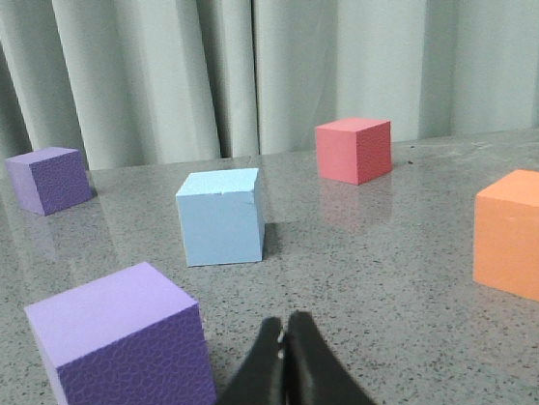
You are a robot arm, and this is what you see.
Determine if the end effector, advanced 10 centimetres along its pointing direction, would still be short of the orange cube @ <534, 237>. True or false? True
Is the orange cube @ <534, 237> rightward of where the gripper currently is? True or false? True
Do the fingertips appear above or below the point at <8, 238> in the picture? Below
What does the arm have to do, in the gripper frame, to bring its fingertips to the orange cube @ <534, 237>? Right 14.2 centimetres / down 3.5 centimetres / forward 16.0 centimetres
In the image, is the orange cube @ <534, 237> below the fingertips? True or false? False
